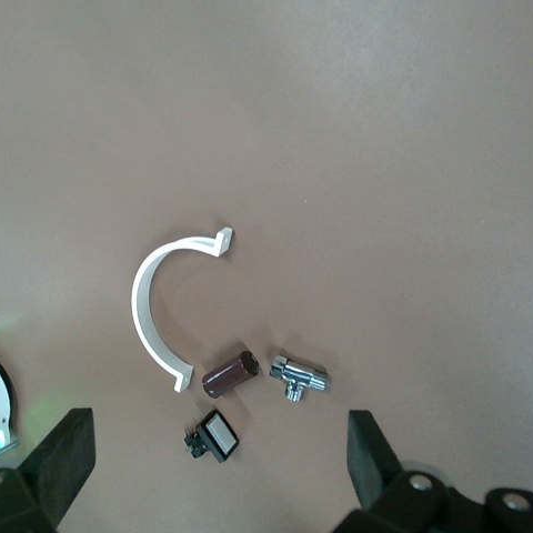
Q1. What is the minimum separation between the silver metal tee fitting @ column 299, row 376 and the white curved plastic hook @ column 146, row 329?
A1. 8.9 cm

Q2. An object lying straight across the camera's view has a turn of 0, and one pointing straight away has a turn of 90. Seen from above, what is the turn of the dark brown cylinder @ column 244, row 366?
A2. 36°

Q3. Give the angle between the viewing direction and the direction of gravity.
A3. 23°

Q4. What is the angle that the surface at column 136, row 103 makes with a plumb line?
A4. 90°

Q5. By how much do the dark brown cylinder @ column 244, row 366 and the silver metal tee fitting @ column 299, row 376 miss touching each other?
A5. 1.6 cm

